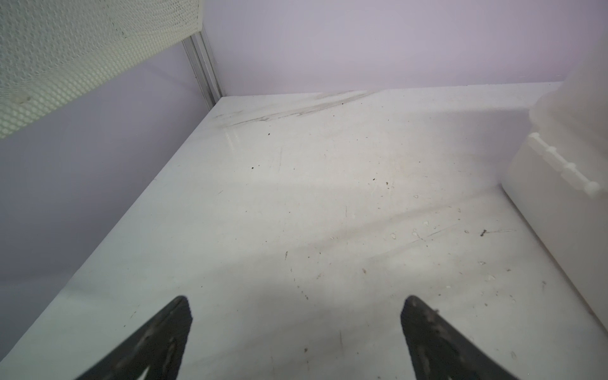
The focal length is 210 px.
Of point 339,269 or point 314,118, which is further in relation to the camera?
point 314,118

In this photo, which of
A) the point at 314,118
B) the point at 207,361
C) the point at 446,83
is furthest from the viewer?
the point at 446,83

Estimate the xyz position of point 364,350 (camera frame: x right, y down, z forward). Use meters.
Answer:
(0.042, 0.099, 0.138)

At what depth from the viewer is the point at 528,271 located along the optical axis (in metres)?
0.156

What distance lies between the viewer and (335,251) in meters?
0.184

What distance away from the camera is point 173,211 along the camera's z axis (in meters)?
0.241

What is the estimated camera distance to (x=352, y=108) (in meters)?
0.350

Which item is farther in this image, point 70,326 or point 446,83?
point 446,83

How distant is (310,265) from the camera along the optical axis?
17.9 cm

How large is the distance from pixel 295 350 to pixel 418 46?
1.412 feet

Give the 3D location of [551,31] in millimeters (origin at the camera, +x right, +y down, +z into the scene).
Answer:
(365, -212, 308)

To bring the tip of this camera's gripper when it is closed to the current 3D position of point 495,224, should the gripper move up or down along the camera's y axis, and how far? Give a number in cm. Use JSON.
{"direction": "up", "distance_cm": 2.0}

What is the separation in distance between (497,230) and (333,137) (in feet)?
0.644

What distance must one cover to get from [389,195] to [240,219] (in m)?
0.155

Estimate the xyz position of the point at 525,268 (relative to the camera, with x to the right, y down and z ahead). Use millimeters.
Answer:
(167, 56, 158)

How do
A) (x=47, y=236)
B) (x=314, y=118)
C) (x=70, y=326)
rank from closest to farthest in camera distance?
(x=70, y=326), (x=47, y=236), (x=314, y=118)

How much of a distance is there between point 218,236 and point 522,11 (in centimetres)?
49.3

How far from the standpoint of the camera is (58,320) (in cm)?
17.4

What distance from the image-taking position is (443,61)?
1.170 ft

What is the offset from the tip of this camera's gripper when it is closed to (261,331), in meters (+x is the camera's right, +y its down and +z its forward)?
(-0.028, 0.046, 0.057)

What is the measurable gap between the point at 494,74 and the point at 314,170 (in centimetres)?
35.7

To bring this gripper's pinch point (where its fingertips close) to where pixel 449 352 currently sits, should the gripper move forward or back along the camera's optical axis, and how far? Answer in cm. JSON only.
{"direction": "back", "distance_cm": 2.8}

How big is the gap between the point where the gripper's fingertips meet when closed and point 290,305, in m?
0.074

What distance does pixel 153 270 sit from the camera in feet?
0.635

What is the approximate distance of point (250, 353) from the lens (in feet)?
0.472

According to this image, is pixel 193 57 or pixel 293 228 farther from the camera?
pixel 193 57

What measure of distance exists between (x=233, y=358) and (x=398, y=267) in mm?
135
